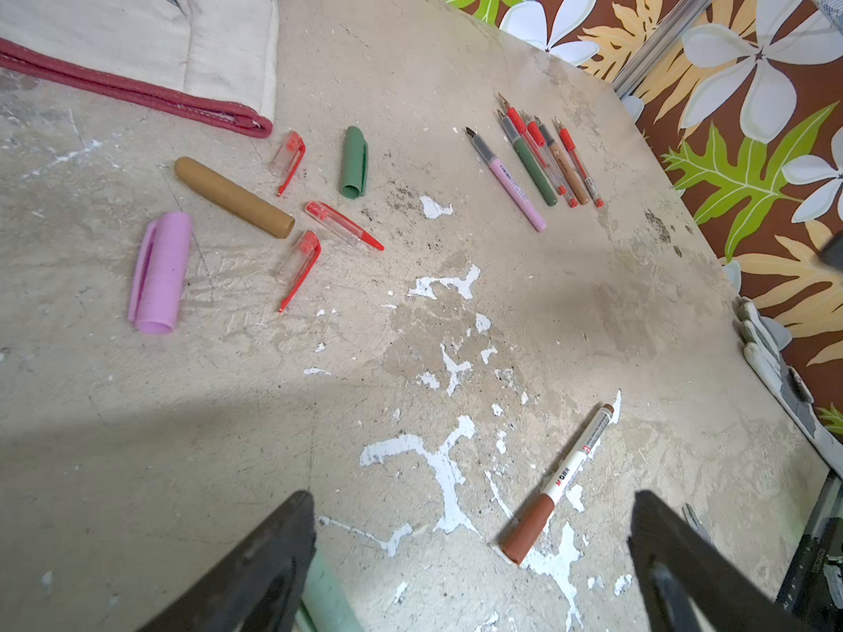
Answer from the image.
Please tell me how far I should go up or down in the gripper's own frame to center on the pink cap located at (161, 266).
It's 3.3 cm up.

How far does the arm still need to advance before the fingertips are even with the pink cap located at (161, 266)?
Approximately 8.9 cm.

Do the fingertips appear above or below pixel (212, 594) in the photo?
In the photo, the fingertips are above pixel (212, 594).

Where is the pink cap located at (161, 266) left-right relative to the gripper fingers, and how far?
14.1 cm left, more or less.

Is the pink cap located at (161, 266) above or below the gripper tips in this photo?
The pink cap located at (161, 266) appears above the gripper tips in the photo.

